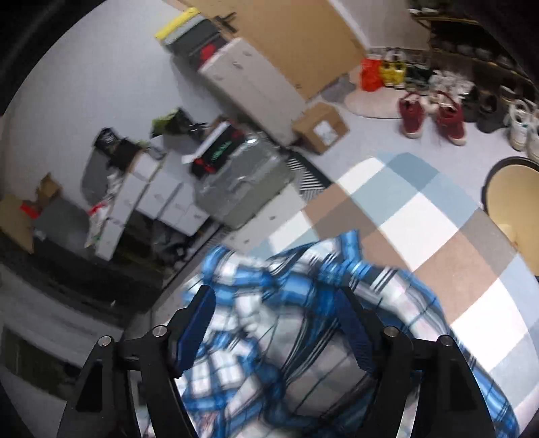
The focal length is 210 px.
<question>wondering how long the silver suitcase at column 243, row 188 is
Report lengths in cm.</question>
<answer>46.0 centimetres end to end.</answer>
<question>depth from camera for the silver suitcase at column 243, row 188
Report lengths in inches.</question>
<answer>It's 37.7 inches away.</answer>
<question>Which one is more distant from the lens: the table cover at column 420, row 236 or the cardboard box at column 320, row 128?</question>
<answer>The cardboard box is further.</answer>
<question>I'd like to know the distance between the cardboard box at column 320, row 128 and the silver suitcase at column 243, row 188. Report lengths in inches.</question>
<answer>Approximately 18.6 inches.</answer>
